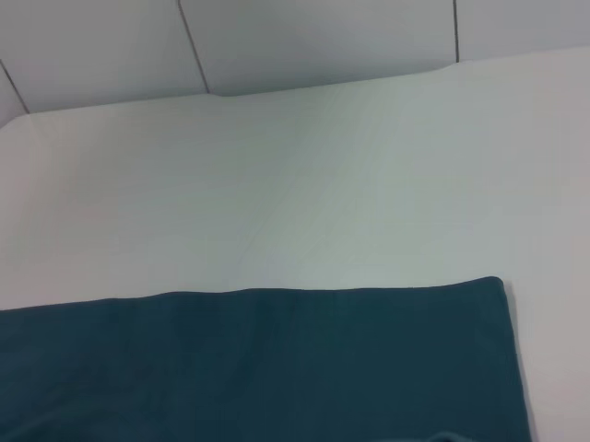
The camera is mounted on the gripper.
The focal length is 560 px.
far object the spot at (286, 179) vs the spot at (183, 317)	spot at (286, 179)
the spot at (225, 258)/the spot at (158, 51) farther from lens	spot at (158, 51)
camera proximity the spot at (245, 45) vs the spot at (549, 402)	spot at (549, 402)
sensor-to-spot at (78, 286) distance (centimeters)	55
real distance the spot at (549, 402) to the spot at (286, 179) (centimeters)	35
